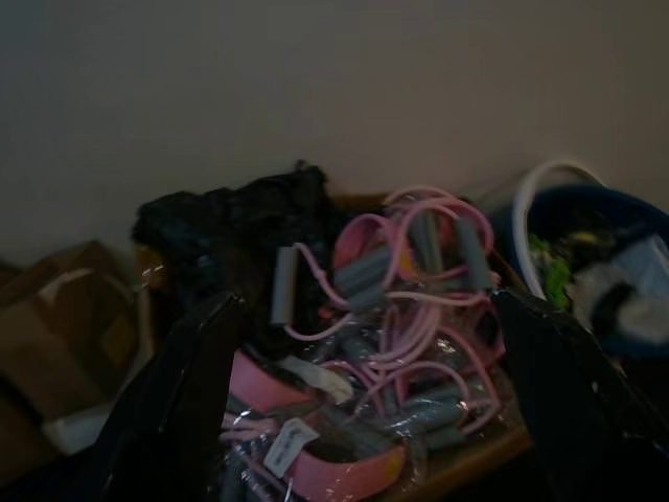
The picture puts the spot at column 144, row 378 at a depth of three inches.
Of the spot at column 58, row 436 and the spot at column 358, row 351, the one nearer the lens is the spot at column 358, row 351.
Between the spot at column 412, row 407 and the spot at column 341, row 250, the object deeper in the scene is the spot at column 341, row 250.
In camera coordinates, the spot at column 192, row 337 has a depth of three inches.
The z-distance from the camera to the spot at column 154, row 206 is twenty inches.
